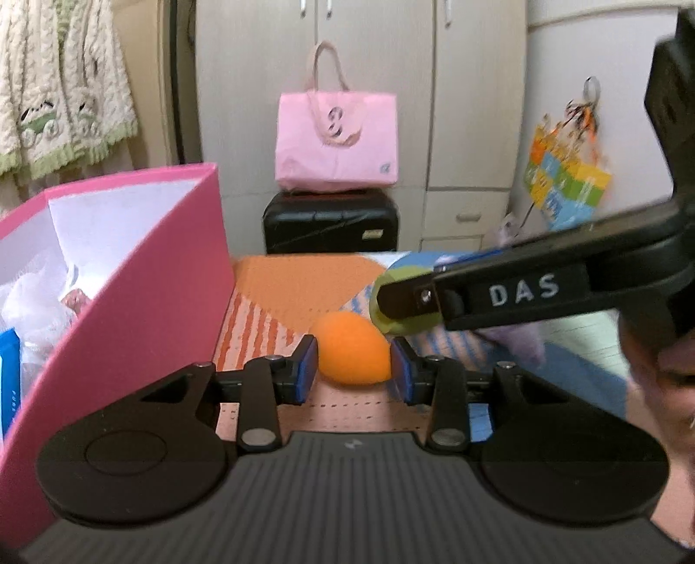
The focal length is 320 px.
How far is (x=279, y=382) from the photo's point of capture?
9.9 centimetres

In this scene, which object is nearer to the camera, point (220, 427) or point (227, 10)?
point (220, 427)

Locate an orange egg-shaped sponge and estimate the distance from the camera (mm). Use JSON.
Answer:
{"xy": [353, 354], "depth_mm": 160}

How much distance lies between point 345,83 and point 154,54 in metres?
0.658

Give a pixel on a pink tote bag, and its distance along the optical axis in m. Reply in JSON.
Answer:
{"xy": [336, 142], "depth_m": 0.795}

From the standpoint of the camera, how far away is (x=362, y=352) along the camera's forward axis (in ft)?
0.526

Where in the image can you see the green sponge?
[406,322]

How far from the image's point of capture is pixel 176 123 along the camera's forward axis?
615mm

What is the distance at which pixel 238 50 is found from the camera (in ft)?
2.378

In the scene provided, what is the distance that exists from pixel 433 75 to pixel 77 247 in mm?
975

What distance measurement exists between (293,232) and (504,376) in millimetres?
749

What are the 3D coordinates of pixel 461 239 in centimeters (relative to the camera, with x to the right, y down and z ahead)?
(41.2, -10.7, 116.0)

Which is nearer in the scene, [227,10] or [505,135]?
[227,10]

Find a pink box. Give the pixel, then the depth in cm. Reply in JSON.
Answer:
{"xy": [152, 304], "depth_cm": 12.4}

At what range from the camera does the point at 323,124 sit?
0.789m

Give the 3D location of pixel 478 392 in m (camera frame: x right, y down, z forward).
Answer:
(0.039, 0.038, 0.088)

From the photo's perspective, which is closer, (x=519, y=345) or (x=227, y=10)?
(x=519, y=345)

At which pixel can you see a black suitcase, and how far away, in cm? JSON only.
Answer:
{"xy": [329, 226], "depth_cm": 80.1}

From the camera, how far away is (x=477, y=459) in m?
0.053

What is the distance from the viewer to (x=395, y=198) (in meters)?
1.036

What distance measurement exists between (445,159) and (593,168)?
50.0cm

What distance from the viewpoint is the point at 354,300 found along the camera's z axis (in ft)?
0.884
